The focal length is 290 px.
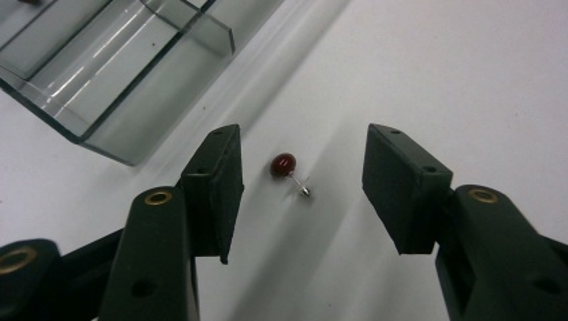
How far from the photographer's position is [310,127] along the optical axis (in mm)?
128

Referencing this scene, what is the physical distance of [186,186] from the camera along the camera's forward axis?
0.220 ft

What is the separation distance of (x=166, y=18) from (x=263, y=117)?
65 millimetres

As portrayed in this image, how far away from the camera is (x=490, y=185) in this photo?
12.5cm

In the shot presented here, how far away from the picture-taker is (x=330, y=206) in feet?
0.39

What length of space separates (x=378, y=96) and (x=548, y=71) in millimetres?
85

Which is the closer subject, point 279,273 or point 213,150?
point 213,150

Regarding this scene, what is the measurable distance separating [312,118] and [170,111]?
0.06 meters

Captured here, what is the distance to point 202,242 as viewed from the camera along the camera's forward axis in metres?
0.07

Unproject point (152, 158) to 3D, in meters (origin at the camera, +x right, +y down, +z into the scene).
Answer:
(-0.056, -0.001, 0.123)

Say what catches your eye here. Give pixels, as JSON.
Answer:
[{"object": "clear compartment box", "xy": [101, 86]}]

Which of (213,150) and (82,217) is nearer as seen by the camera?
(213,150)

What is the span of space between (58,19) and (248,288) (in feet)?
0.45

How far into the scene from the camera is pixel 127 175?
121 mm

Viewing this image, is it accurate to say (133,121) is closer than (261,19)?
Yes

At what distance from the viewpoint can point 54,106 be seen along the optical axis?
0.410ft

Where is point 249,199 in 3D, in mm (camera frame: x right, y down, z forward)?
(-14, 16, 120)

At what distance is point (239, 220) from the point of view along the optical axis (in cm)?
11.8
